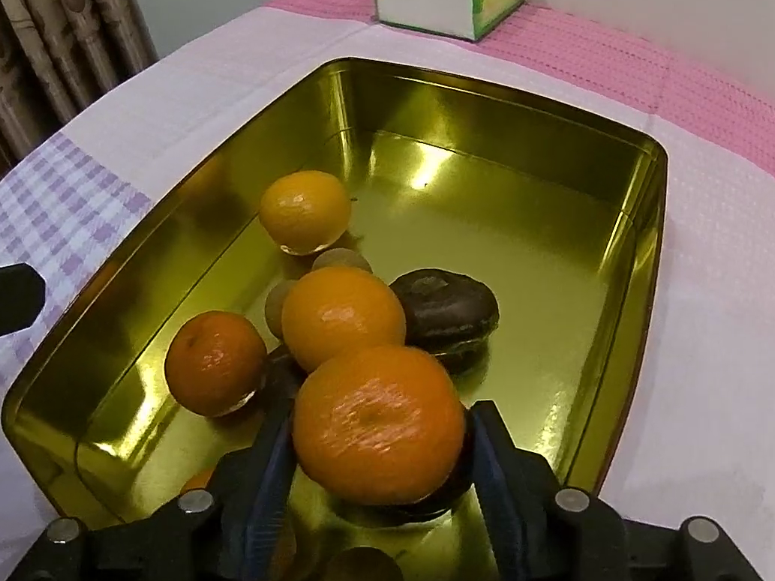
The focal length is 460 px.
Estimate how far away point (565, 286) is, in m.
0.181
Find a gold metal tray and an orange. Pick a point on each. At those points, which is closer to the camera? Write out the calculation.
Gold metal tray: at (524, 193), depth ≈ 21.2 cm
Orange: at (377, 416), depth ≈ 9.7 cm
Depths: 9.7 < 21.2
Closer to the camera: orange
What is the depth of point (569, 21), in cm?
33.8
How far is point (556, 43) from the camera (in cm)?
31.6
